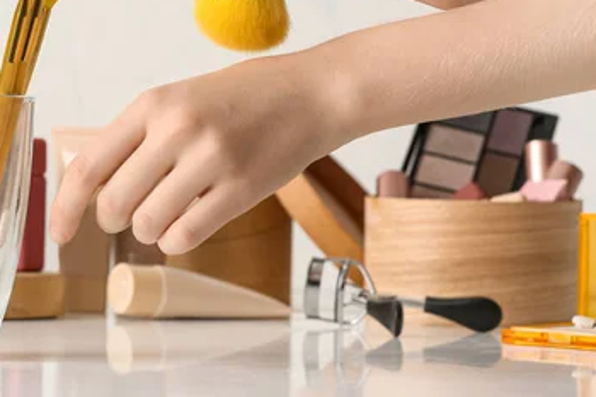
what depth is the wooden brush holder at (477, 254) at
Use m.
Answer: 1.099 m
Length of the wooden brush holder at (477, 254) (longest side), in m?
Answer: 0.121 m
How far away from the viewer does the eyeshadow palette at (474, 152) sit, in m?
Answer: 1.214 m
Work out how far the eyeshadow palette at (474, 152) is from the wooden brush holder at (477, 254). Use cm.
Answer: 12.8 cm
